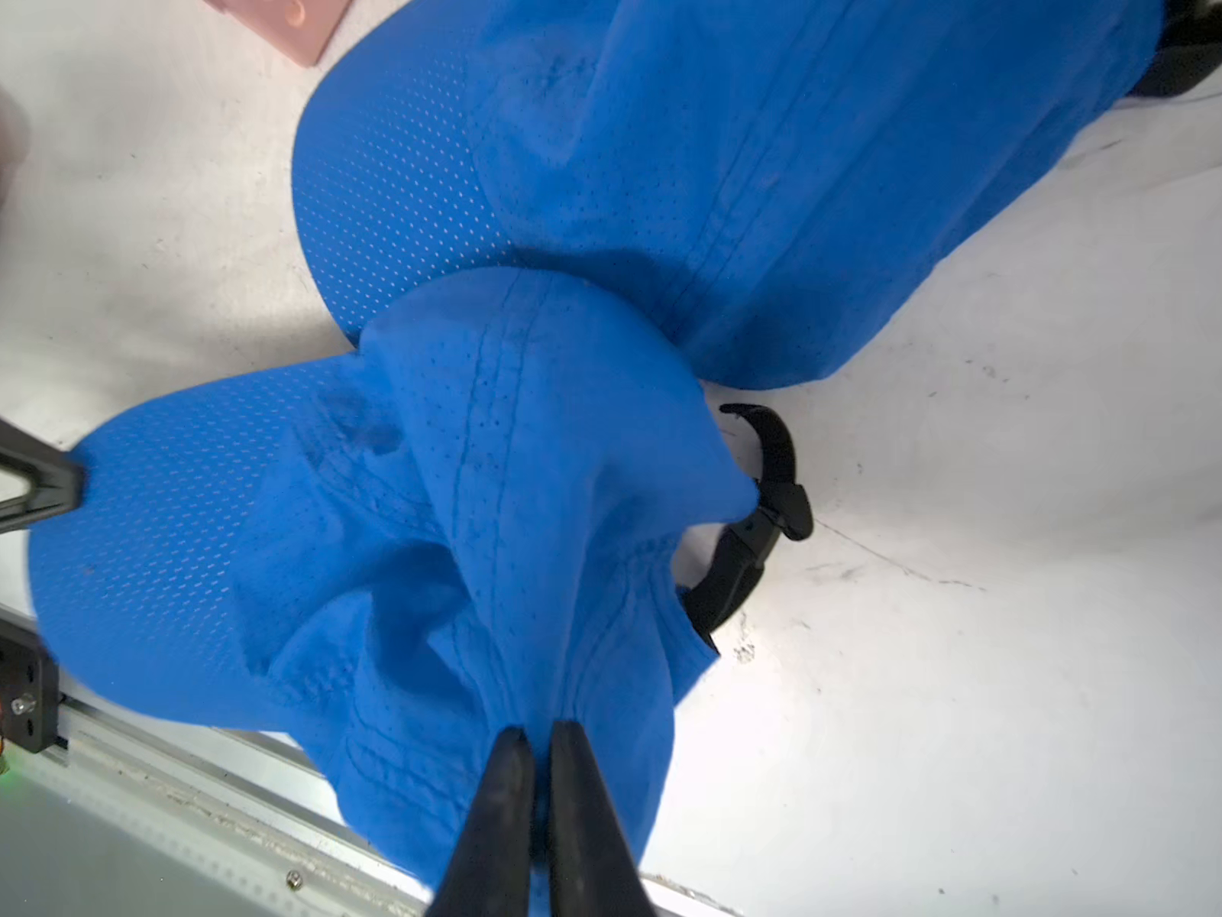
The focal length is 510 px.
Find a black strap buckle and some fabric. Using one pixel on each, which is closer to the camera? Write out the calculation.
Black strap buckle: at (781, 517), depth ≈ 18.1 cm
Fabric: at (363, 549), depth ≈ 15.2 cm
Compare the depths: 15.2 < 18.1
Answer: fabric
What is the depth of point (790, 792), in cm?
19.7
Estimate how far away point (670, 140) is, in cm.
11.6
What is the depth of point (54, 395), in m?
0.313
